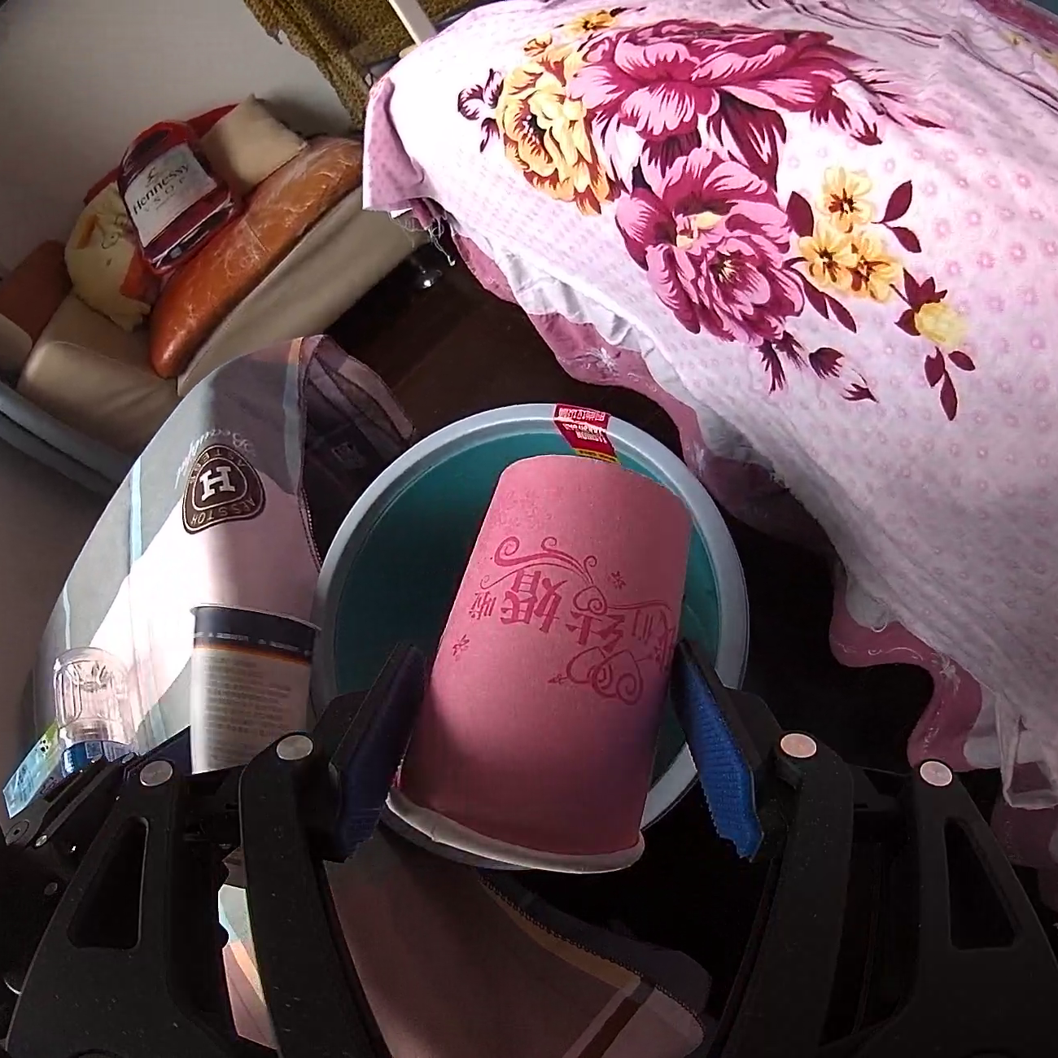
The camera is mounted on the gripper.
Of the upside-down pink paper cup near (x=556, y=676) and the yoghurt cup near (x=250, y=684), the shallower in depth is the upside-down pink paper cup.
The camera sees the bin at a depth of 29.2 centimetres.
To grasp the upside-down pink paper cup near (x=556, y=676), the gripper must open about 4.9 centimetres.
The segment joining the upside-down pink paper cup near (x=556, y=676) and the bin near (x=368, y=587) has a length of 23.3 centimetres.
